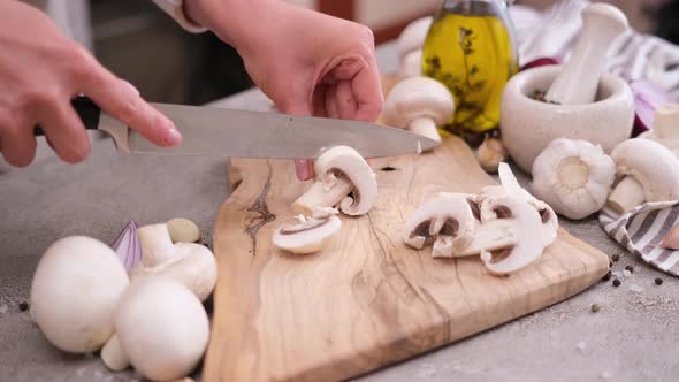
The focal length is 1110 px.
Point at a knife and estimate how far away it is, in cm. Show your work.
Location: (254, 135)
Endpoints: (37, 128), (434, 142)
Size in the image = √((434 - 37)² + (142 - 128)²) = 397 px
Real size ≈ 24.0 cm
Distance from the camera = focal length · real size / size in the image = 1110 · 24.0 / 397 = 67.1 cm
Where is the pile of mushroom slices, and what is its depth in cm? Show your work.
Location: (485, 226)
Endpoints: (404, 227), (557, 226)
Size in the image = √((557 - 404)² + (227 - 226)²) = 153 px
Real size ≈ 8.6 cm
Distance from the camera = focal length · real size / size in the image = 1110 · 8.6 / 153 = 62.4 cm
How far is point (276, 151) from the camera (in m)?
0.677
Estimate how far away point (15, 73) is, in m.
0.566
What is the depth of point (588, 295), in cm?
63.0
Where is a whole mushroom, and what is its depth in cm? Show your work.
Location: (77, 292)
Endpoints: (69, 351), (84, 236)
Size in the image = √((84 - 69)² + (351 - 236)²) = 116 px
Real size ≈ 5.8 cm
Distance from the camera = focal length · real size / size in the image = 1110 · 5.8 / 116 = 55.5 cm
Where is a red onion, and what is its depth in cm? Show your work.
Location: (128, 246)
Endpoints: (128, 223), (128, 270)
Size in the image = 270 - 223 = 47 px
Real size ≈ 2.7 cm
Distance from the camera = focal length · real size / size in the image = 1110 · 2.7 / 47 = 63.8 cm
